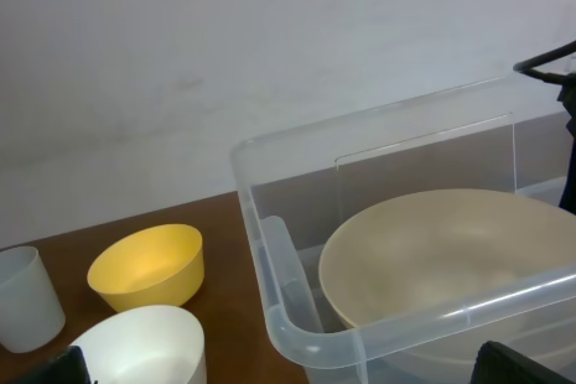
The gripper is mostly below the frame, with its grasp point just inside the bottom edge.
1. What's the sideways correction so the jaws line up with the yellow bowl at (149,268)?
0.153m left.
2. How far the fingers are from the white bowl at (143,347)?
About 0.281m.
3. if the hand moves 0.2m straight ahead, does it still fall short of the yellow bowl at (149,268)
(yes/no)
Yes.
